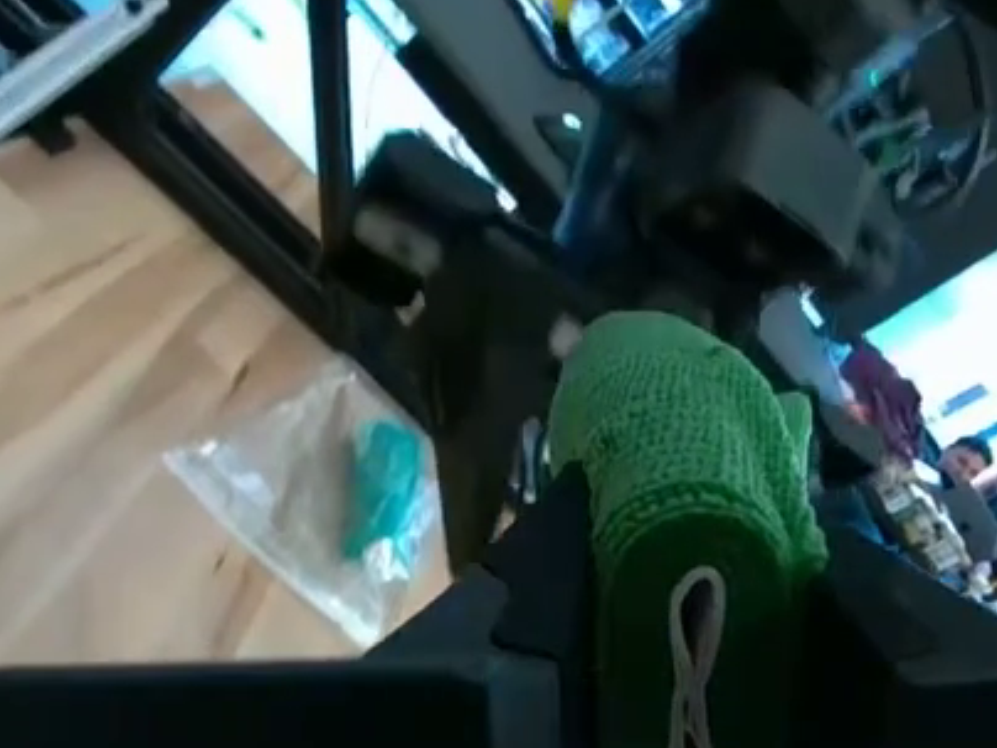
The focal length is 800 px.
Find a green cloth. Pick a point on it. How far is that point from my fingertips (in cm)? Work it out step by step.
Where the fingertips would meet: at (675, 494), depth ≈ 10.9 cm
Green cloth: at (684, 438), depth ≈ 8.7 cm
Ahead = object depth − fingertip depth = 8.7 − 10.9 = -2.2 cm
Right of the fingertips ≈ -0.1 cm
Down from the fingertips ≈ -1.0 cm
Distance = √(ahead² + right² + down²) = √((-2.2)² + (-0.1)² + (-1.0)²) = 2.4 cm
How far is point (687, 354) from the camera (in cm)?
10.6
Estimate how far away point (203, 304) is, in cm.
52.4
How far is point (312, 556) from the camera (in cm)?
47.9
